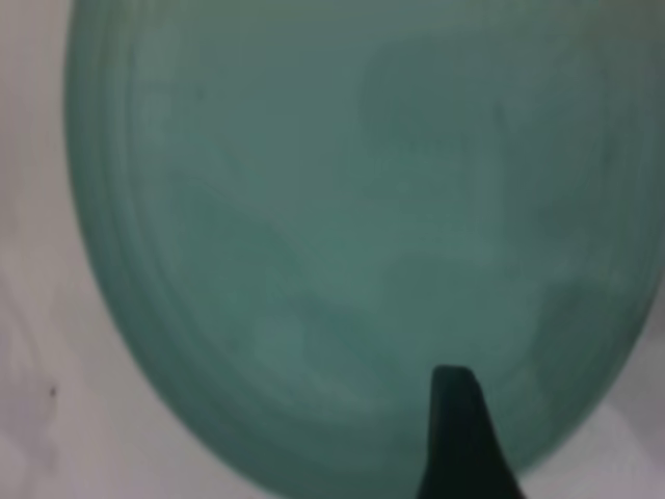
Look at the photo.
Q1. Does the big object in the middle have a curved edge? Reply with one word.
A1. Yes

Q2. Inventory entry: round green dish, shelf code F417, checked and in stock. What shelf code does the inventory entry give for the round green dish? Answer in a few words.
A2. Shelf code F417

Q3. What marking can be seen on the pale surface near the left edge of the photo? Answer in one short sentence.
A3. There is a small dark spot on it.

Q4. Which would the camera see as farther away: pixel [221, 96] or pixel [193, 343]?
A4. pixel [193, 343]

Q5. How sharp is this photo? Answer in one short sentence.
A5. The photo is soft and blurry.

